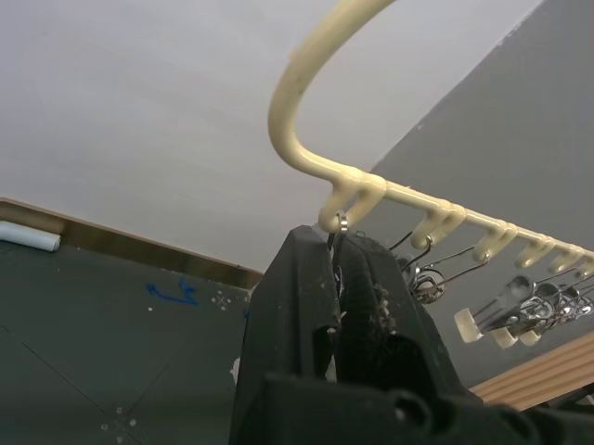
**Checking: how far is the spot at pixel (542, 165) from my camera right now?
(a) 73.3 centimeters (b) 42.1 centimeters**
(a) 73.3 centimeters

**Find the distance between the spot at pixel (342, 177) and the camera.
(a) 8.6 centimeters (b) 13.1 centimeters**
(a) 8.6 centimeters

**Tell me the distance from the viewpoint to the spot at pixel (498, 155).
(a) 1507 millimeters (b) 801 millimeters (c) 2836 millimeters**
(b) 801 millimeters

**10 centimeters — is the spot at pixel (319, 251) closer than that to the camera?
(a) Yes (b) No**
(a) Yes

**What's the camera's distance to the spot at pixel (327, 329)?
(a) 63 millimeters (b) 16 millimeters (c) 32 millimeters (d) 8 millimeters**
(a) 63 millimeters

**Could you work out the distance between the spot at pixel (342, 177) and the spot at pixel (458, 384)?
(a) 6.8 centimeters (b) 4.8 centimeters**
(b) 4.8 centimeters

